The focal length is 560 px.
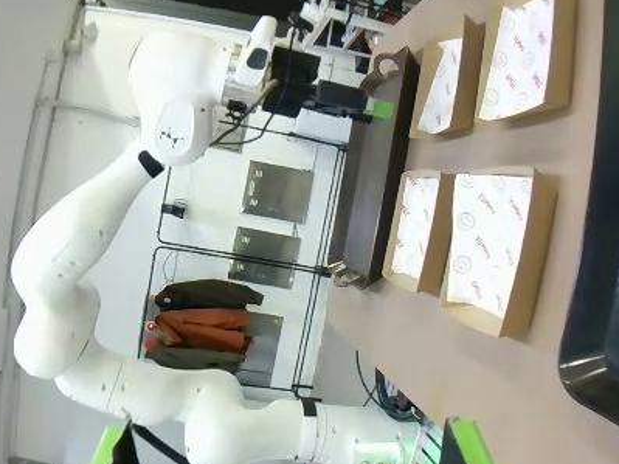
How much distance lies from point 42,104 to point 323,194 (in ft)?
7.303

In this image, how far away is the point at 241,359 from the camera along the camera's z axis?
13.207 feet

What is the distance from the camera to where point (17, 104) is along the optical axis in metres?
3.131

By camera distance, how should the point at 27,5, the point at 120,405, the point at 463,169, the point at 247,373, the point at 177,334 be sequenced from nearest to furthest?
the point at 463,169
the point at 120,405
the point at 27,5
the point at 177,334
the point at 247,373

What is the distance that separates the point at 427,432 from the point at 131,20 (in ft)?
13.089

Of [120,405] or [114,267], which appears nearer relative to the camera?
[120,405]

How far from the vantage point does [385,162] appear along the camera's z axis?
35.31 inches

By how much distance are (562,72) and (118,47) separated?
411.3cm

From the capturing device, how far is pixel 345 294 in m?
1.027

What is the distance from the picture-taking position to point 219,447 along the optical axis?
86.0cm

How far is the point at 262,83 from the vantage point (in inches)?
27.13

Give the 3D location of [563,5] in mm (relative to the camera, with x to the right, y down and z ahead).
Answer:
(231, -208, 448)

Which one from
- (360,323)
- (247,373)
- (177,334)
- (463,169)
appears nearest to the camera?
(463,169)

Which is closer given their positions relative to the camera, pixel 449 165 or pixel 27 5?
pixel 449 165

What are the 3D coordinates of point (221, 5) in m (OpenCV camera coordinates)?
(-0.658, -1.755, 4.064)

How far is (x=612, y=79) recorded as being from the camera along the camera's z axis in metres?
0.356

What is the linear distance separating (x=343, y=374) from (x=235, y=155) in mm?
1831

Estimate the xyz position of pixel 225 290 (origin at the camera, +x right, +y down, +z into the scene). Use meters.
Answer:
(-0.604, 0.424, 4.009)

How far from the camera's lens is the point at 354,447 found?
3.080 feet

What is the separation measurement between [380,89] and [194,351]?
324.6cm

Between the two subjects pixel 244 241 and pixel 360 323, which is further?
pixel 244 241

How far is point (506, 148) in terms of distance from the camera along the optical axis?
0.546 m

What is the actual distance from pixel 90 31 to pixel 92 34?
1.64 inches
